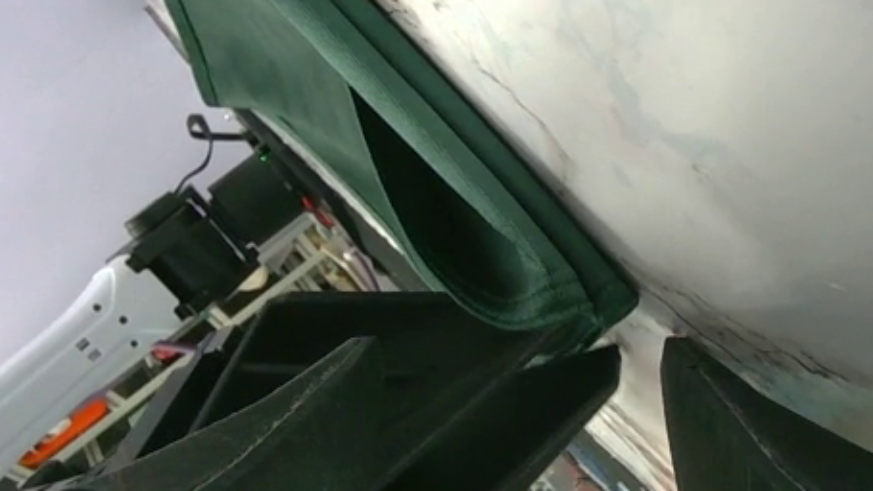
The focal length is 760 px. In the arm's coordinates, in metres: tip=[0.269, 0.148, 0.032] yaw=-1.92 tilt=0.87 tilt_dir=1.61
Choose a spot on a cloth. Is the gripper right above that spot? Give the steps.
Cloth: pixel (309, 35)
Where the gripper would land: (569, 311)
Offset right in the image ≈ -0.072 m
Offset up in the image ≈ 0.024 m
Image right, in the arm's axes = (cos(yaw), sin(yaw)) = (cos(-1.92), sin(-1.92)) = (-0.342, -0.940)
Image up, in the arm's axes = (-sin(yaw), cos(yaw)) = (0.940, -0.342)
Move = offset right × image right + offset up × image up = -0.072 × (-0.342, -0.940) + 0.024 × (0.940, -0.342) = (0.047, 0.059) m
Goal = tip + move = (0.269, 0.148) + (0.047, 0.059) = (0.316, 0.207) m
Distance to move = √(0.047² + 0.059²) = 0.075 m
Lined up (within 0.02 m)? 0.075 ≥ 0.02, so no
